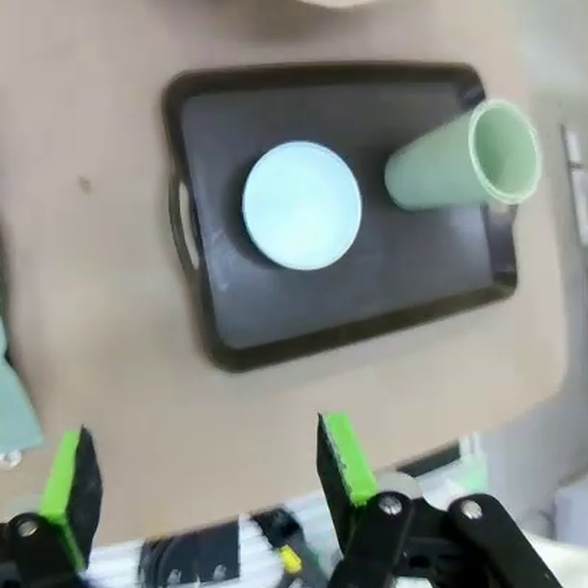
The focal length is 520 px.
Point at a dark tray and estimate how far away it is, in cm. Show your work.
Position in the image: (407, 284)
Edge pixels: (302, 64), (374, 335)
Apparent size = √((374 - 302)² + (335 - 64)²) = 280 px
Physical size ≈ 29.0 cm
Depth = focal length × physical size / apparent size = 520 × 29.0 / 280 = 53.9 cm
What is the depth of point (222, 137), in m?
0.50
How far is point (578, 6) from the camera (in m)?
1.86
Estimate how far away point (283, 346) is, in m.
0.52
